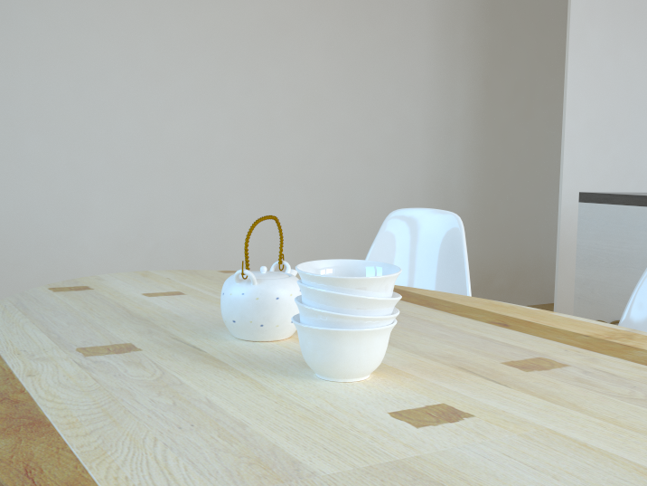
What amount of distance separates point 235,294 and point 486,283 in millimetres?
4710

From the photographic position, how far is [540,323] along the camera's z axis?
5.17 ft

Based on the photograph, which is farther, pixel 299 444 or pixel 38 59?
pixel 38 59

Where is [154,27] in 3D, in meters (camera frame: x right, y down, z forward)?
(-0.94, -1.19, 4.45)

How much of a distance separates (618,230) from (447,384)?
2.05m

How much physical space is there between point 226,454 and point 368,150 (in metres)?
4.49

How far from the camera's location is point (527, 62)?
19.2 ft

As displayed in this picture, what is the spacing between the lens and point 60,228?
4.30m

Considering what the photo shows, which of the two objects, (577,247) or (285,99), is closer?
(577,247)

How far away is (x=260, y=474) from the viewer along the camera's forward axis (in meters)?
0.78

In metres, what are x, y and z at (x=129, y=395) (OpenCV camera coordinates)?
(-0.25, 0.20, 1.04)

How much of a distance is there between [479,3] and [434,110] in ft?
2.81

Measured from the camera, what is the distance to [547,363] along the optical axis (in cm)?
125

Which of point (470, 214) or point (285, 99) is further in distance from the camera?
point (470, 214)

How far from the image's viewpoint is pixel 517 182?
5.91 m

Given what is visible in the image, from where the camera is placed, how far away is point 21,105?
4.14 m

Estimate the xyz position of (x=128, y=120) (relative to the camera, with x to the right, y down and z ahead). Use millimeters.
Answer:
(-1070, -671, 4425)

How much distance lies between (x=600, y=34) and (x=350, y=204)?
1838 millimetres

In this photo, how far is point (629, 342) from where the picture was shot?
141 centimetres

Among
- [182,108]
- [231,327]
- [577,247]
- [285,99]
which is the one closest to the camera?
[231,327]

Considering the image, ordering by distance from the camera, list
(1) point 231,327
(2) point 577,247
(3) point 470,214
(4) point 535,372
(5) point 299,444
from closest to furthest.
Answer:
(5) point 299,444
(4) point 535,372
(1) point 231,327
(2) point 577,247
(3) point 470,214

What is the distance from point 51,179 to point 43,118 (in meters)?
0.32

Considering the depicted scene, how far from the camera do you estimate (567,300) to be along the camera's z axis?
4.36 metres
